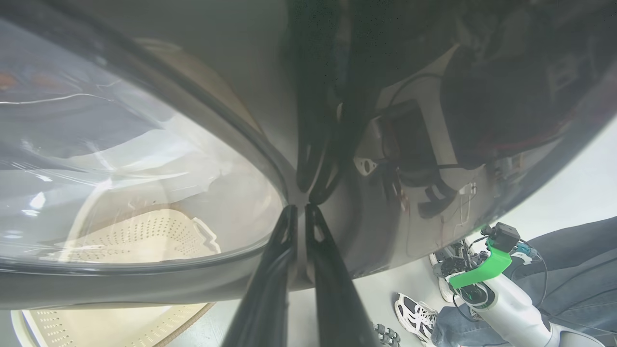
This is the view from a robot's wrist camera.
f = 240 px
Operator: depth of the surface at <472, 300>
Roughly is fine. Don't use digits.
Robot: Thirty-seven centimetres.
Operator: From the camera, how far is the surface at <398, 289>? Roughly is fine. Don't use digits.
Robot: Ninety-one centimetres.
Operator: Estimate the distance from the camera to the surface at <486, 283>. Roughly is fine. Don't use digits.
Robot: Thirty-five centimetres.
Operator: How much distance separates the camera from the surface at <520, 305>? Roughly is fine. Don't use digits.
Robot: Thirty-five centimetres.
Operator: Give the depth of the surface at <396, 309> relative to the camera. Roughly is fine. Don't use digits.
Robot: Eighty-two centimetres.
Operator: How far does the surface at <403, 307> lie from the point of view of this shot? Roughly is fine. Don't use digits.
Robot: Eighty-four centimetres.
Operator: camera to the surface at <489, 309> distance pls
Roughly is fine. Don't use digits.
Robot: Thirty-six centimetres.
